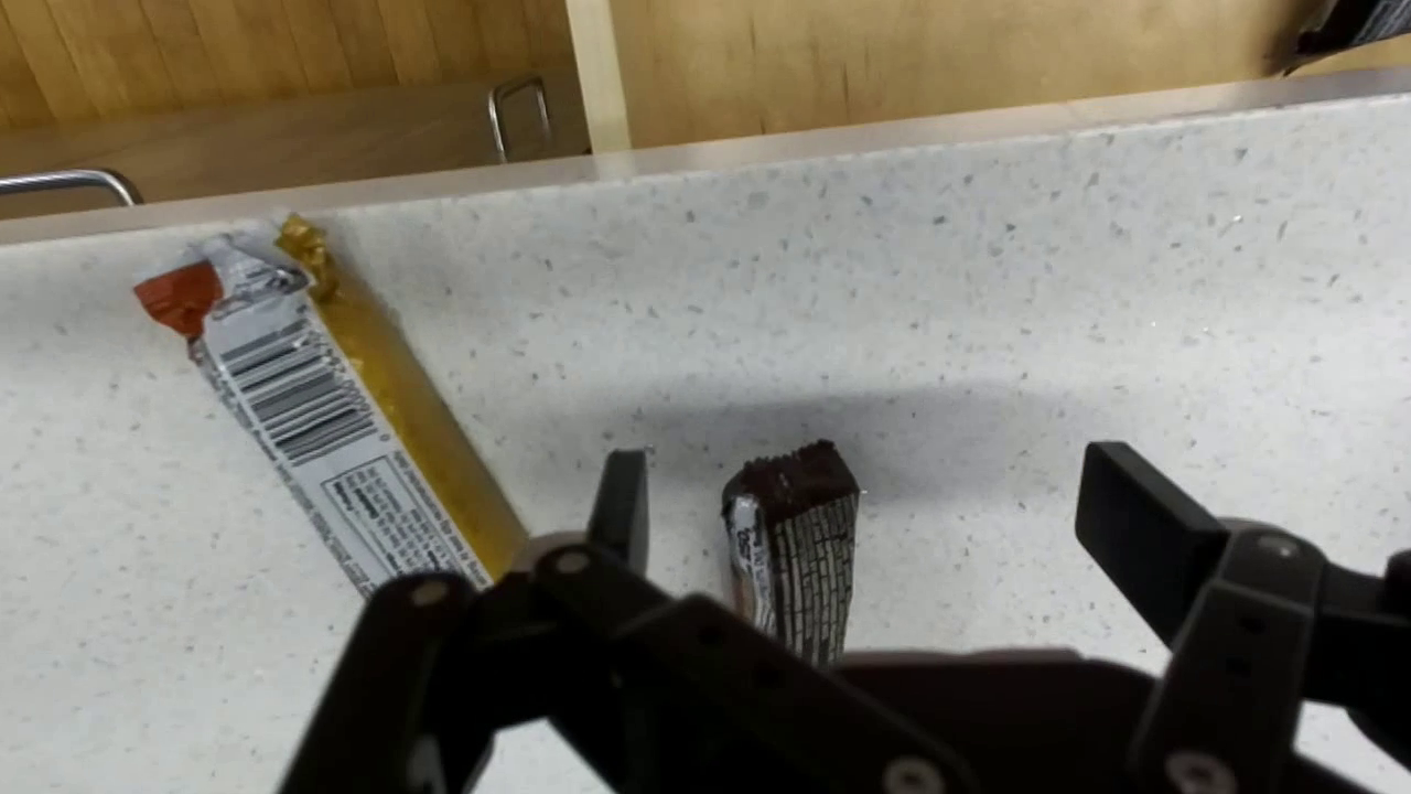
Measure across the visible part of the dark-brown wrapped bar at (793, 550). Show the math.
True span ≈ 3.3 cm
Edges: (728, 546), (854, 555)
Span in pixels = √((854 - 728)² + (555 - 546)²) = 126 px
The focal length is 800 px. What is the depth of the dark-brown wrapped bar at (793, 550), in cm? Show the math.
Depth = focal length × true span / span in pixels = 800 × 3.3 / 126 = 21.0 cm
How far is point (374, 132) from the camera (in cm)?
56.5
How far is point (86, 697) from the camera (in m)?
0.278
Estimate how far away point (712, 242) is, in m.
0.193
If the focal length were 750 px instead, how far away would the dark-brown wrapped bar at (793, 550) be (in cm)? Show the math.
Depth = focal length × true span / span in pixels = 750 × 3.3 / 126 = 19.6 cm
